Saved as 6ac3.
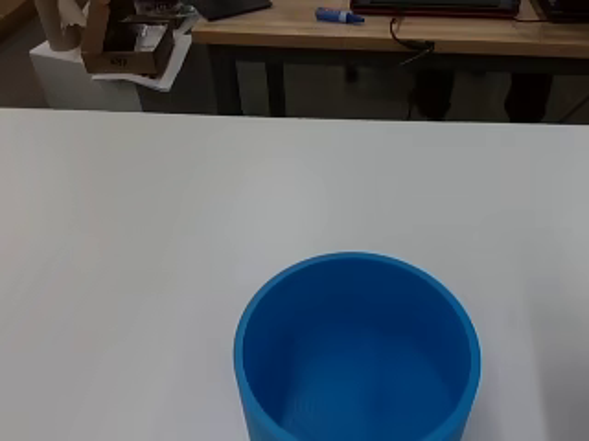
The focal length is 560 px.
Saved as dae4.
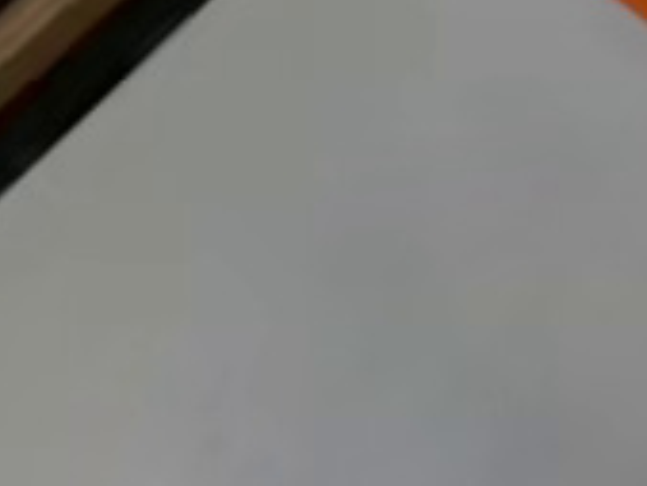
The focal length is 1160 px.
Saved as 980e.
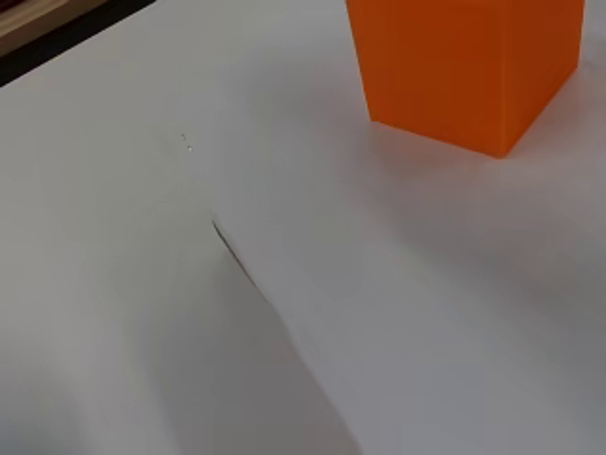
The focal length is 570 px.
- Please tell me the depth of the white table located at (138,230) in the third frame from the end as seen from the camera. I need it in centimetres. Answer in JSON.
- {"result_cm": 62.1}
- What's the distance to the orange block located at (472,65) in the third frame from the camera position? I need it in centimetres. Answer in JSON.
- {"result_cm": 29.2}
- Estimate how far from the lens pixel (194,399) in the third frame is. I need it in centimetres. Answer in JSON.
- {"result_cm": 27.2}
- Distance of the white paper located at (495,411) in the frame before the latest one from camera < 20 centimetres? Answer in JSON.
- {"result": false}
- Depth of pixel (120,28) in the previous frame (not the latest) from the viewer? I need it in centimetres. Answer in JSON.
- {"result_cm": 108.6}
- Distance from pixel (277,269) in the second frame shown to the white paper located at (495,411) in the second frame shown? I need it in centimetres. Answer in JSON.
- {"result_cm": 12.9}
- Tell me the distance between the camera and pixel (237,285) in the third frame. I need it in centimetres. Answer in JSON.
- {"result_cm": 31.0}
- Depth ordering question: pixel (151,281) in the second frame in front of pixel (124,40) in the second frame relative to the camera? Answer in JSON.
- {"result": true}
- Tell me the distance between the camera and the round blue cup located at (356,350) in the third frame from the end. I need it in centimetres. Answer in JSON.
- {"result_cm": 46.8}
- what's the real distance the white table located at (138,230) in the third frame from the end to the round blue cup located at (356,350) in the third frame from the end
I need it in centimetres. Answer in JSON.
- {"result_cm": 28.9}
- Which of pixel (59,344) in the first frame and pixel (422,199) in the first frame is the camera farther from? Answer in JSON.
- {"result": "pixel (422,199) in the first frame"}
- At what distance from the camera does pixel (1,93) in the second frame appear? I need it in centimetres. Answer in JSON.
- {"result_cm": 106.6}
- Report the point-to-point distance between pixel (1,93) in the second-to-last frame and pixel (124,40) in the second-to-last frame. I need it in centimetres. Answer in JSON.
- {"result_cm": 11.7}
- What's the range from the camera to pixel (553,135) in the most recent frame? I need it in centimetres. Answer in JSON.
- {"result_cm": 32.1}
